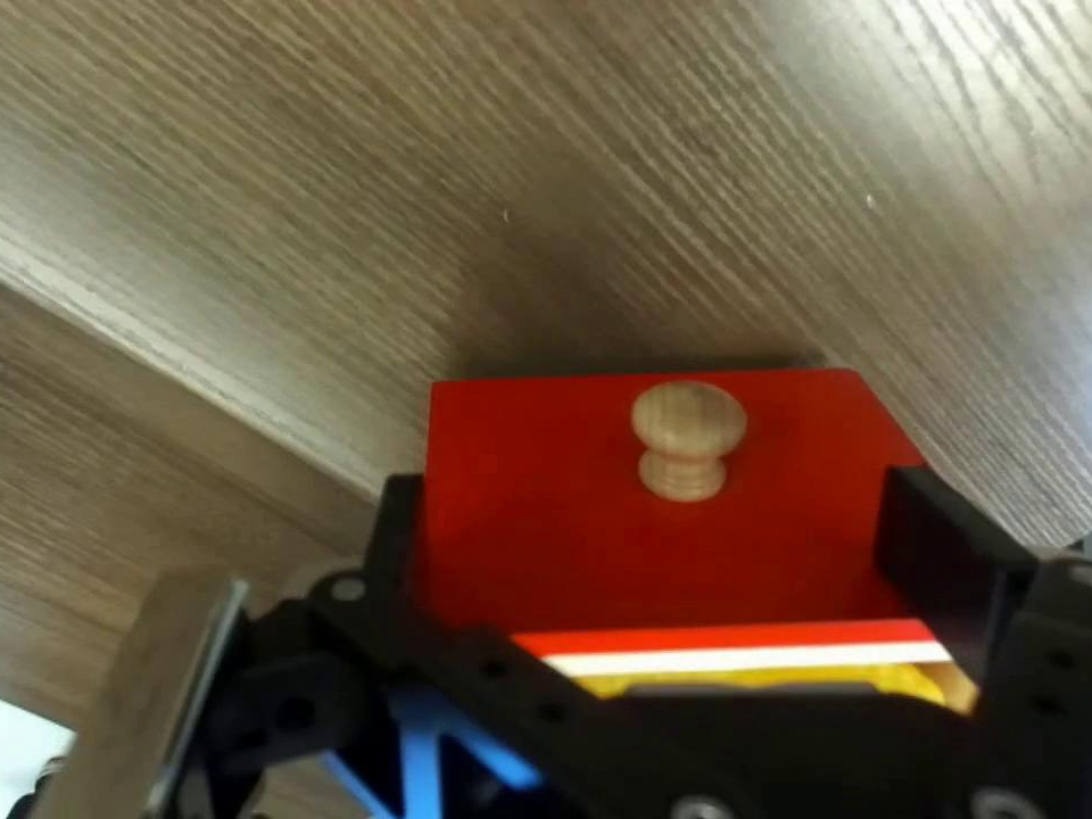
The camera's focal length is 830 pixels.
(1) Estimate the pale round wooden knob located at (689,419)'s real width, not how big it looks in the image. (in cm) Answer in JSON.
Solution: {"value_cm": 2.0}
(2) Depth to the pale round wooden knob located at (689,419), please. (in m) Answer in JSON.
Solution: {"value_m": 0.180}
